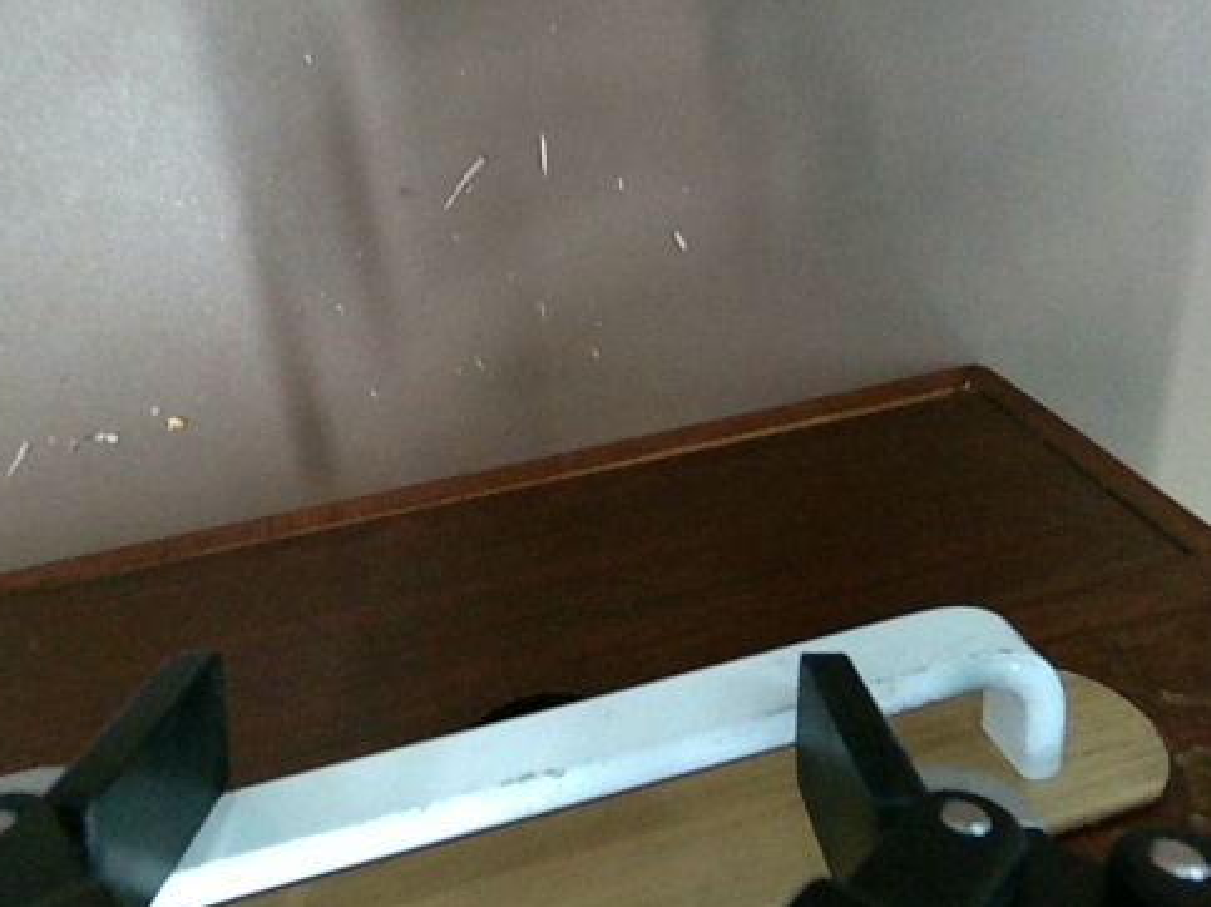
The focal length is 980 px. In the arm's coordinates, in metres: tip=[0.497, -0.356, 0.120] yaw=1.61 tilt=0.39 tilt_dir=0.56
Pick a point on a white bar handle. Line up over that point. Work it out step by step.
White bar handle: pixel (613, 755)
Spot straight below the gripper: (508, 693)
Offset right in the picture ≈ 0.014 m
Offset up in the picture ≈ -0.001 m
Picture right, in the arm's axes = (cos(yaw), sin(yaw)) = (cos(1.61), sin(1.61)) = (-0.039, 0.999)
Picture up, in the arm's axes = (-sin(yaw), cos(yaw)) = (-0.999, -0.039)
Move = offset right × picture right + offset up × picture up = 0.014 × (-0.039, 0.999) + (-0.001) × (-0.999, -0.039) = (0.000, 0.014) m
Target = tip + move = (0.497, -0.356) + (0.000, 0.014) = (0.497, -0.342) m
Distance to move = √(0.000² + 0.014²) = 0.014 m
Lined up already (within 0.02 m)? 0.014 < 0.02, so yes
